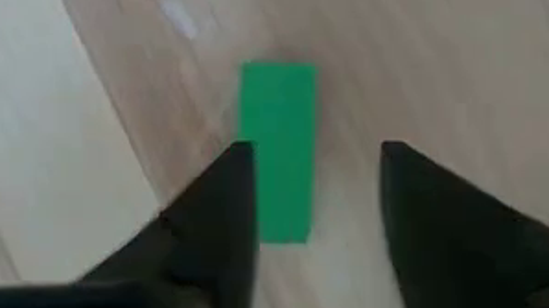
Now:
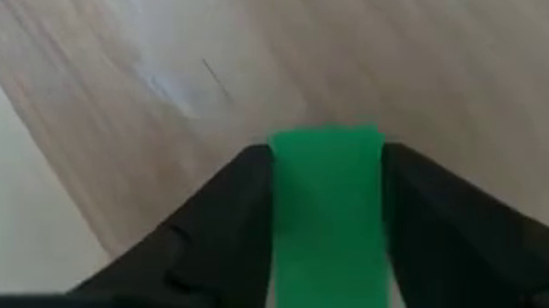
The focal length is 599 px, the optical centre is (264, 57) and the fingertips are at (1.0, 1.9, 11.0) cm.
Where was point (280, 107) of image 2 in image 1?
[253, 37]
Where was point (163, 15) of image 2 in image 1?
out of view
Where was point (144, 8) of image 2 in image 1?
out of view
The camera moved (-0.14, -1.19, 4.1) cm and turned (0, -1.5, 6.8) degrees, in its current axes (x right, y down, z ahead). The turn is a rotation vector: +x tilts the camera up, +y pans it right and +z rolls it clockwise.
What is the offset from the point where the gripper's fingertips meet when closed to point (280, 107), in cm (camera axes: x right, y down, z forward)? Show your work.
Same point in image 1: (253, 37)
Lens distortion: small
With the camera's turn undone = (253, 37) rotated by (0, 1.5, -6.8) degrees = (266, 38)
Disparity in y = 38 - 107 = -69 px
Pixels from centre = 38 - 57 = -19 px
Depth = (focal length × move down - pixels from centre × move ahead) / disparity = (599 × (-1.19) - (-19) × 4.1) / (-69) = (-712.81 - (-77.9)) / (-69) = -634.91 / (-69) = 9.2 cm
Right of the camera = (x - centre x) × depth / focal length = (280 - 264) × 9.2 / 599 = 0.2 cm
Down from the camera = (y - centre y) × depth / focal length = (107 - 57) × 9.2 / 599 = 0.8 cm
From the fingertips = (right, down, depth) - fingertips = (0.2, 0.8, 9.2) - (1.0, 1.9, 11.0) = (-0.8, -1.1, -1.8) cm
Between the fingers? maybe
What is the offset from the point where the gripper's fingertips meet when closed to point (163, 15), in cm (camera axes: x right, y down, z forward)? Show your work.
Same point in image 1: out of view, so can't triangulate
Estimated depth ≈ 9.1 cm
Right of the camera = (x - centre x) × depth / focal length = (163 - 264) × 9.1 / 599 = -1.5 cm
Down from the camera = (y - centre y) × depth / focal length = (15 - 57) × 9.1 / 599 = -0.6 cm
From the fingertips = (right, down, depth) - fingertips = (-1.5, -0.6, 9.1) - (1.0, 1.9, 11.0) = (-2.5, -2.5, -1.9) cm
Between the fingers? no
